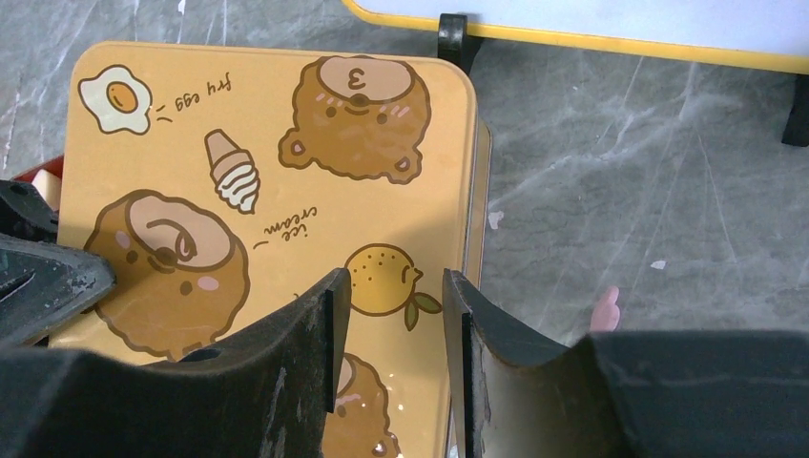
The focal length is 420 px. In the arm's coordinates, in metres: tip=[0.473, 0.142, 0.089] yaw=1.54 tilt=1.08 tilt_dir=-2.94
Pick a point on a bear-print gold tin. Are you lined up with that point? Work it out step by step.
Bear-print gold tin: at (271, 166)
Where the gripper would land if lowered vertically: (408, 280)
Gap right in the image ≈ -0.051 m
Gap up in the image ≈ 0.046 m
Image right, in the arm's axes = (cos(yaw), sin(yaw)) = (cos(1.54), sin(1.54)) = (0.031, 1.000)
Image up, in the arm's axes = (-sin(yaw), cos(yaw)) = (-1.000, 0.031)
Move = gap right × image right + gap up × image up = -0.051 × (0.031, 1.000) + 0.046 × (-1.000, 0.031) = (-0.048, -0.050) m
Target = tip + move = (0.473, 0.142) + (-0.048, -0.050) = (0.425, 0.092) m
Length of the move = √((-0.048)² + (-0.050)²) = 0.069 m
Lined up (within 0.02 m)? 0.069 ≥ 0.02, so no
